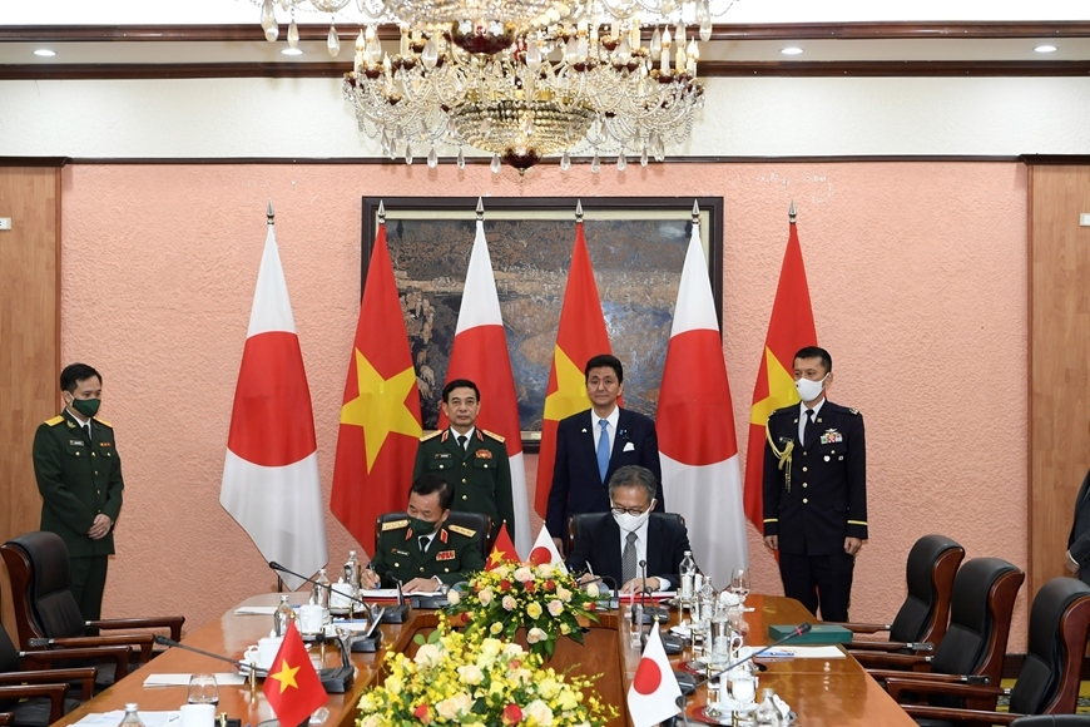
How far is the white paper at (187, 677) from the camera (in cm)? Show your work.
Edges: (143, 680), (245, 678)
Actual size: about 26.4 cm
Size in pixels = sqrt((245 - 143)^2 + (680 - 678)^2) = 102 px
Focal length: about 1230 px
Depth = focal length * actual size / size in pixels = 1230 * 26.4 / 102 = 318.4 cm
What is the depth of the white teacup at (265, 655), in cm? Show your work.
Edges: (274, 636), (261, 668)
Actual size: about 9.2 cm
Size in pixels = sqrt((274 - 261)^2 + (668 - 636)^2) = 35 px
Depth = focal length * actual size / size in pixels = 1230 * 9.2 / 35 = 323.3 cm
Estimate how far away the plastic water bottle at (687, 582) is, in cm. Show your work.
Edges: (688, 549), (686, 608)
Actual size: about 19.7 cm
Size in pixels = sqrt((688 - 686)^2 + (608 - 549)^2) = 59 px
Depth = focal length * actual size / size in pixels = 1230 * 19.7 / 59 = 410.7 cm
